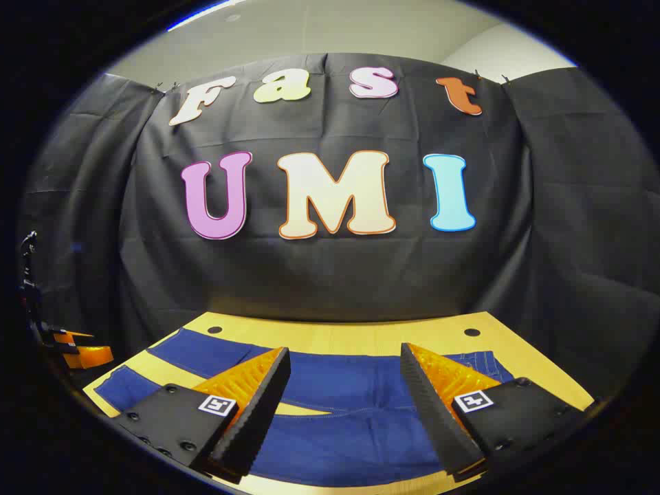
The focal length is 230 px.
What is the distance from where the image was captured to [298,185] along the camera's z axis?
0.589 metres

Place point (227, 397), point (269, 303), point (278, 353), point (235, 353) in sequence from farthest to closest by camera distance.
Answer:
1. point (269, 303)
2. point (235, 353)
3. point (278, 353)
4. point (227, 397)

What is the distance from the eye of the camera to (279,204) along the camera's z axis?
1.977ft

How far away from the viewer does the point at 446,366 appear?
9.6 centimetres

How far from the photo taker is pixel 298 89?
57.5 centimetres

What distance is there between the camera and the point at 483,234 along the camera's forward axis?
591 millimetres

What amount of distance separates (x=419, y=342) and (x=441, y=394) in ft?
1.690

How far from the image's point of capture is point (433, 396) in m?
0.069

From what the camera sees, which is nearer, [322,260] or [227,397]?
[227,397]

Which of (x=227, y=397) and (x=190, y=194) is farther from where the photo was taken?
(x=190, y=194)

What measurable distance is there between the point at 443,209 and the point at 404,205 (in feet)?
0.417

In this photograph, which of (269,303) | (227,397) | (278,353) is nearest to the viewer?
(227,397)

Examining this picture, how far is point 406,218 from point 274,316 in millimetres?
525

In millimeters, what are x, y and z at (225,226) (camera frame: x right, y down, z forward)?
(-308, -71, 598)

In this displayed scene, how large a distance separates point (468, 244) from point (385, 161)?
38.8 centimetres

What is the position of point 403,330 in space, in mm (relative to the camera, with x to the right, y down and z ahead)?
(209, 272, 570)

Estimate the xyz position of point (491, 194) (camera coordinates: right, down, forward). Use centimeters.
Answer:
(53.8, -20.8, 57.8)

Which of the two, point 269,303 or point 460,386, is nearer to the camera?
point 460,386

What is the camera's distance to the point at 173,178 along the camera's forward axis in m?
0.567

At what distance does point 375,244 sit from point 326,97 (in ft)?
1.917

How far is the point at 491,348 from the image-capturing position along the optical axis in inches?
15.67

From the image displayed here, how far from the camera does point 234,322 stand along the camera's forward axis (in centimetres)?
62.4

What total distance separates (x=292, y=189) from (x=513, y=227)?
75.9 centimetres
